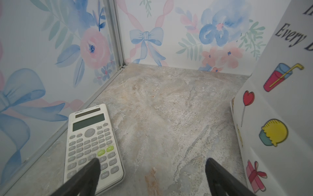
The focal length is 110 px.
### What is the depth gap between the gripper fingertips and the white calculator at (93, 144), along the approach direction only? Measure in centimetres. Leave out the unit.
7.9

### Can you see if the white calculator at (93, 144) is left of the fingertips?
Yes.

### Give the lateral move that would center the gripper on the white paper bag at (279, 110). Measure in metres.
0.138 to the right

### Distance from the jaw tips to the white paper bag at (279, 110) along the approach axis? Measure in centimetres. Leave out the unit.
3.9

